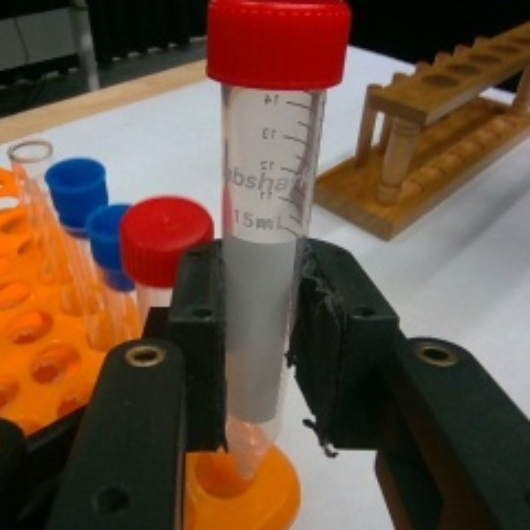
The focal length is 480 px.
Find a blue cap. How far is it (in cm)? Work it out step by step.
Pixel: (73, 177)
Edges: (53, 203), (105, 184)
Apparent size = sqrt((105 - 53)^2 + (203 - 184)^2) = 55 px
Real size: about 1.5 cm
Depth = focal length * real size / apparent size = 480 * 1.5 / 55 = 13.1 cm
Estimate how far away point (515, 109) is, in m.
0.411
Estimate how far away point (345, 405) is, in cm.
7.8
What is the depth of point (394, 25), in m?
1.071
